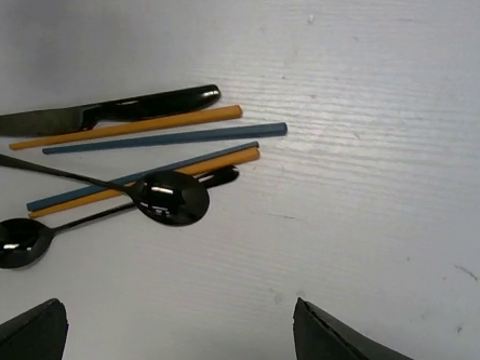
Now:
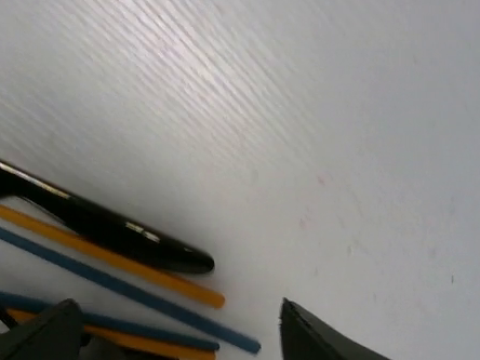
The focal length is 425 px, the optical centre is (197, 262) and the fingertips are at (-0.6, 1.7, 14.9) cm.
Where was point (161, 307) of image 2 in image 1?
[206, 136]
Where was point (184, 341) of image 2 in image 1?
[232, 150]
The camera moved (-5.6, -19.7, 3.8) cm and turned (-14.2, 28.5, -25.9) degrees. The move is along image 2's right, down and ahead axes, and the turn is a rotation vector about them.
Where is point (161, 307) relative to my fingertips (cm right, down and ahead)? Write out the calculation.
Same point in image 1: (206, 136)
Lens distortion: small
Without the rotation = (206, 136) rotated by (14.2, -28.5, 25.9) degrees = (71, -39)
Disparity in y = -39 - 307 = -346 px
Pixels from centre = -39 - 262 = -301 px
Depth = (focal length * move down - pixels from centre * move ahead) / disparity = (425 * (-19.7) - (-301) * 3.8) / (-346) = (-8372.5 - (-1143.8)) / (-346) = -7228.7 / (-346) = 20.9 cm
Right of the camera = (x - centre x) * depth / focal length = (161 - 197) * 20.9 / 425 = -1.8 cm
Down from the camera = (y - centre y) * depth / focal length = (307 - 262) * 20.9 / 425 = 2.2 cm
From the fingertips = (right, down, depth) - fingertips = (-1.8, 2.2, 20.9) - (-0.6, 1.7, 14.9) = (-1.2, 0.5, 6.0) cm
If I closed now, would that point be between the fingertips? no
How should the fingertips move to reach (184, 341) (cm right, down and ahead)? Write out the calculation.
Same point in image 1: (232, 150)
Lens distortion: small
Without the rotation = (232, 150) rotated by (14.2, -28.5, 25.9) degrees = (92, -2)
Disparity in y = -2 - 341 = -343 px
Pixels from centre = -2 - 262 = -264 px
Depth = (focal length * move down - pixels from centre * move ahead) / disparity = (425 * (-19.7) - (-264) * 3.8) / (-343) = (-8372.5 - (-1003.2)) / (-343) = -7369.3 / (-343) = 21.5 cm
Right of the camera = (x - centre x) * depth / focal length = (184 - 197) * 21.5 / 425 = -0.7 cm
Down from the camera = (y - centre y) * depth / focal length = (341 - 262) * 21.5 / 425 = 4.0 cm
From the fingertips = (right, down, depth) - fingertips = (-0.7, 4.0, 21.5) - (-0.6, 1.7, 14.9) = (-0.1, 2.3, 6.6) cm
If I closed now, would that point be between the fingertips? no
